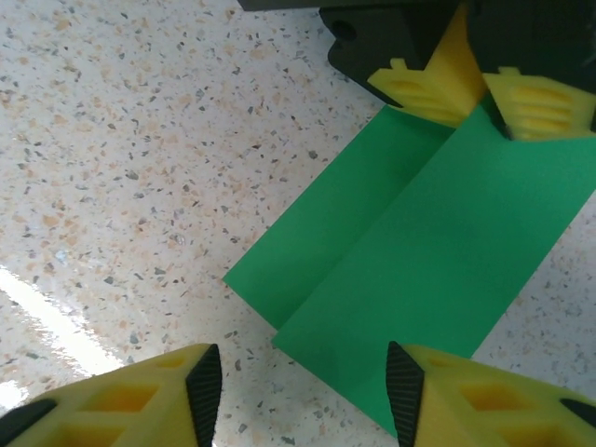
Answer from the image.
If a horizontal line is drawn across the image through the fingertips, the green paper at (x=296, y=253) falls above it.
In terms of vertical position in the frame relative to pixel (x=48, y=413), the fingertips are further up.
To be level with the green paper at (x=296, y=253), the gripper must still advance 5cm.
